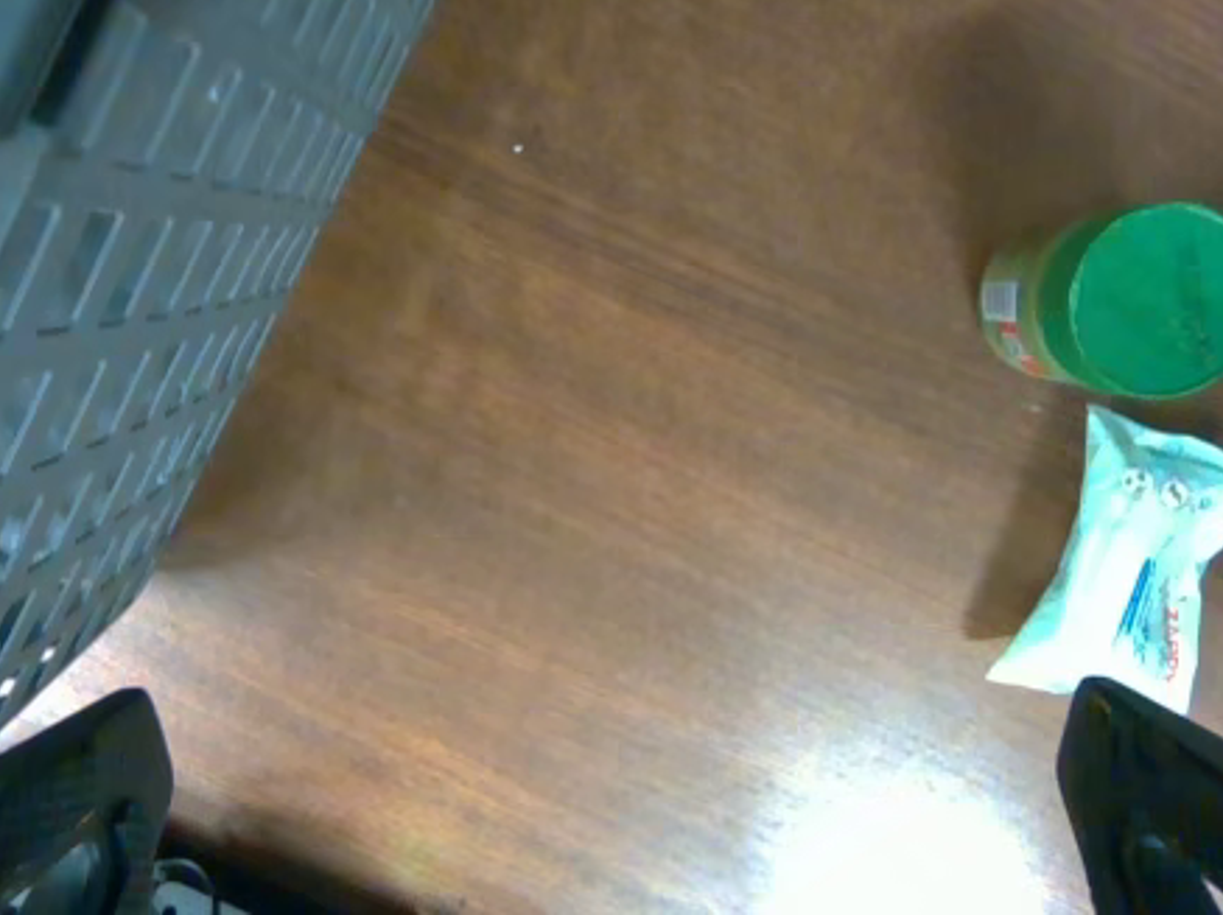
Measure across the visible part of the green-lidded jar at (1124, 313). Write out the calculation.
Actual span ≈ 6.4 cm
Endpoints: (1099, 218), (1148, 399)
Span in pixels = √((1148 - 1099)² + (399 - 218)²) = 188 px
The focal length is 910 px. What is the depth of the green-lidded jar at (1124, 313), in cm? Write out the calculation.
Depth = focal length × actual span / span in pixels = 910 × 6.4 / 188 = 31.0 cm
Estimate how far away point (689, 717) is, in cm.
41.1
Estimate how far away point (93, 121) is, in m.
0.160
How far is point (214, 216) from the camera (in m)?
0.242
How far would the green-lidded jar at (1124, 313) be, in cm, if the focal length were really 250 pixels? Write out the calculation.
Depth = focal length × actual span / span in pixels = 250 × 6.4 / 188 = 8.5 cm
